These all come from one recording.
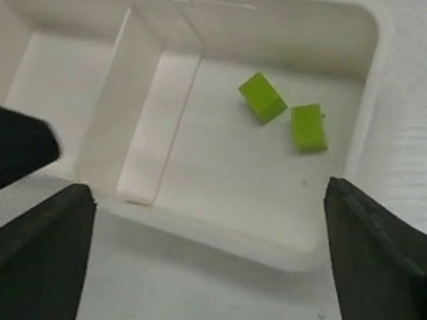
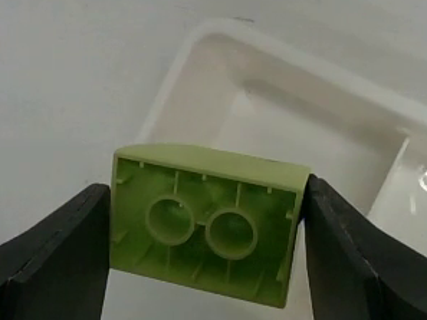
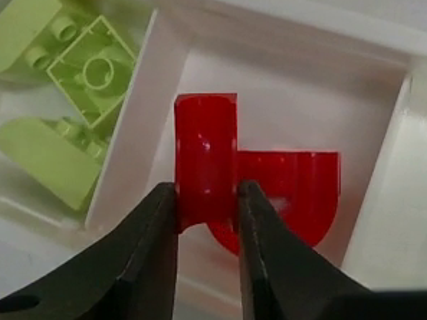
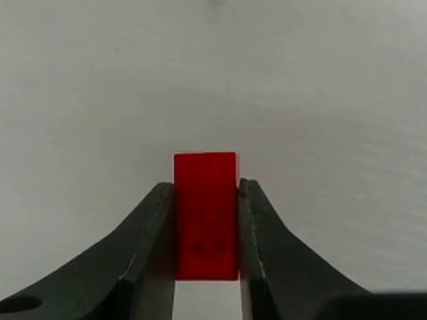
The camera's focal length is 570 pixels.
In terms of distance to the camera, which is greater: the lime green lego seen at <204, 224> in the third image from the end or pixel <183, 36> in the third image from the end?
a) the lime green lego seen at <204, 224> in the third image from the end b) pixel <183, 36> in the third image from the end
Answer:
b
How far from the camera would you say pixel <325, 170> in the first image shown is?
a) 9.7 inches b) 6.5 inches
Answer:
a
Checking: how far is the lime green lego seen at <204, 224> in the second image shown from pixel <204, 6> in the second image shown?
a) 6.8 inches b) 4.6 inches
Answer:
a
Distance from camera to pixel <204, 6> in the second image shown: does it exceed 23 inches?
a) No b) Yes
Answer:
a
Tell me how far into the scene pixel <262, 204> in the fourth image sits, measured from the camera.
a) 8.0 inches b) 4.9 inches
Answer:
b
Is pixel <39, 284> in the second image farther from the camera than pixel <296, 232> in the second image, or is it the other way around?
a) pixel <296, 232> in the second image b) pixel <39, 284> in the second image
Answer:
a
